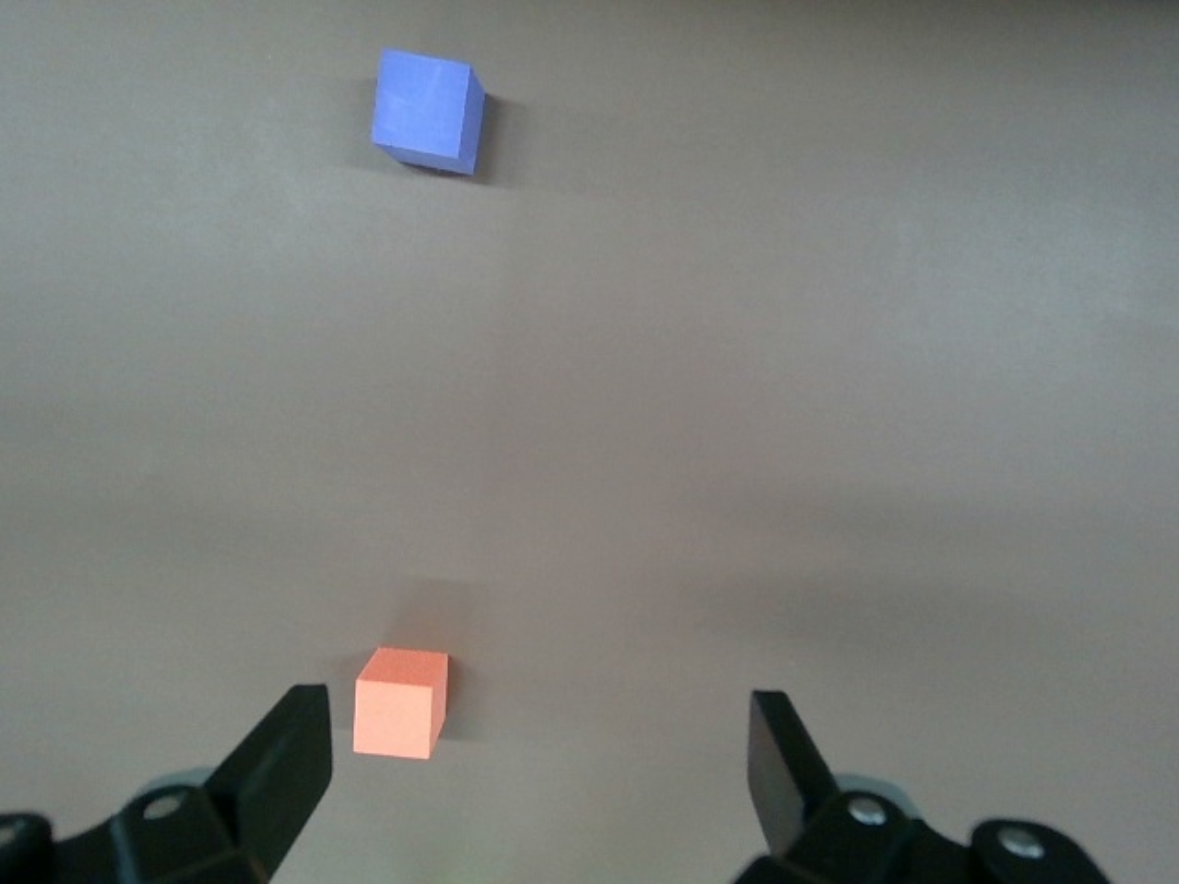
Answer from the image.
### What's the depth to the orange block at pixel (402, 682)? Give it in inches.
Approx. 22.0 in

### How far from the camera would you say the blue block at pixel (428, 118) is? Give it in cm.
Approx. 47.3 cm

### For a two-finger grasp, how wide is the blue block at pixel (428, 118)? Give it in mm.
Approx. 72 mm

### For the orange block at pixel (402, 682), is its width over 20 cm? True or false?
False

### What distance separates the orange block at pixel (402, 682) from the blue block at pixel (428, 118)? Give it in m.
Approx. 0.415 m

